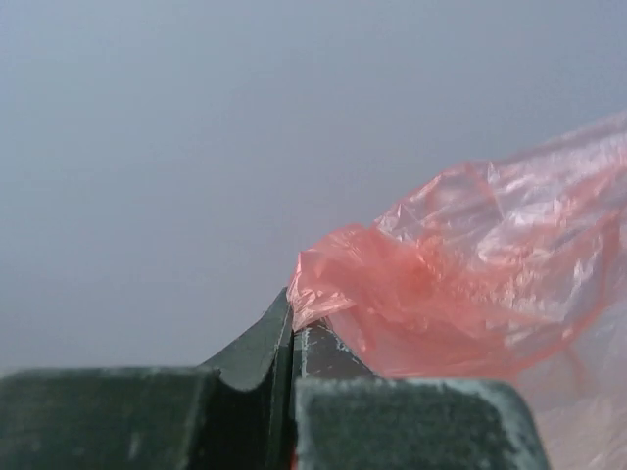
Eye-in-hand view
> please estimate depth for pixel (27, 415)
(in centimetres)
~3.1 centimetres.
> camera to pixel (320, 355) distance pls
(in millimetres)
~86 millimetres.
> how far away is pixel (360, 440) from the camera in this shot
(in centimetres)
~3.1 centimetres.
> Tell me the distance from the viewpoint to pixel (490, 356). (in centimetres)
~20.6 centimetres.
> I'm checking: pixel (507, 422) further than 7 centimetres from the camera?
No.
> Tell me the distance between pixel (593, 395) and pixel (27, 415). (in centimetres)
~24.3 centimetres.
